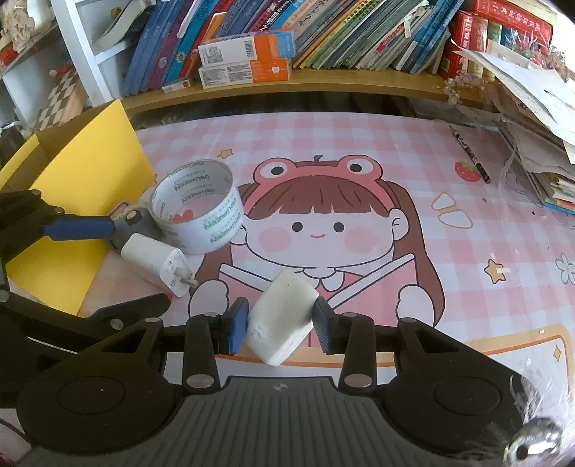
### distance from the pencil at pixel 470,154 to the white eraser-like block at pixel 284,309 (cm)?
Around 32.0 cm.

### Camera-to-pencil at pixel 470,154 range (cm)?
Around 27.3 cm.

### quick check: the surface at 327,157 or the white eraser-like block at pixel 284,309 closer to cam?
The white eraser-like block at pixel 284,309.

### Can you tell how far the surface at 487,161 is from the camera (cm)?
Around 26.7 cm.

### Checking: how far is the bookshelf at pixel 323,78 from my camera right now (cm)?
Around 35.9 cm.

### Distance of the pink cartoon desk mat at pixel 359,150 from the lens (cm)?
Around 29.9 cm.

